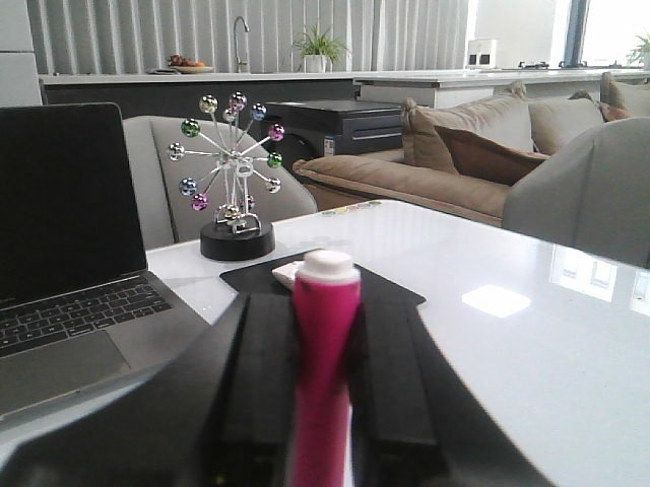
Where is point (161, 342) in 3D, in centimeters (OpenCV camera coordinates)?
(-14.9, 11.1, 45.5)

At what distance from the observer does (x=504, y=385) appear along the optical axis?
41.4 centimetres

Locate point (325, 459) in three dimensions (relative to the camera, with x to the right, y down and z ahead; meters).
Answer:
(0.000, 0.055, 0.115)

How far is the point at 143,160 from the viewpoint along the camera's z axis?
2.834 feet

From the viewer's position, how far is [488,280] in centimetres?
61.0

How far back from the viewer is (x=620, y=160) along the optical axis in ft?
2.760

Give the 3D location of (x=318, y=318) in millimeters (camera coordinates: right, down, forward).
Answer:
(-2, 21, 106)

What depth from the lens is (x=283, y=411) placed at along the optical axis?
0.254ft

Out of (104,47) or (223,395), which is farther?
(104,47)

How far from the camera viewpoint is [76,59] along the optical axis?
10.694ft

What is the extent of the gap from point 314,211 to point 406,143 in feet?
3.295

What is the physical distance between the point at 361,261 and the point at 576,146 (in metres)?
0.514

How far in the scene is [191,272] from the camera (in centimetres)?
63.2

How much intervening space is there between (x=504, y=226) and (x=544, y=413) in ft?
2.024

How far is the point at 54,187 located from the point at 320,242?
1.151 ft

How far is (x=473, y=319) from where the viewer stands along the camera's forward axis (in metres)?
0.517

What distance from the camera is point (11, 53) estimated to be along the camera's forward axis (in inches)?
97.12

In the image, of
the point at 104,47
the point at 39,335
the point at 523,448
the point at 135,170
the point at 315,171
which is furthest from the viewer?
the point at 104,47

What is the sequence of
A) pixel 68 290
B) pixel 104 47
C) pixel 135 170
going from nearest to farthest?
pixel 68 290
pixel 135 170
pixel 104 47

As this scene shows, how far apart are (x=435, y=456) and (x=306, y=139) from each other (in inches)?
78.24

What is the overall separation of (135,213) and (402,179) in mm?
992

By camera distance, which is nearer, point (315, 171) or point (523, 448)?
point (523, 448)

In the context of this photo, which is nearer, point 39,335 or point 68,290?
point 39,335
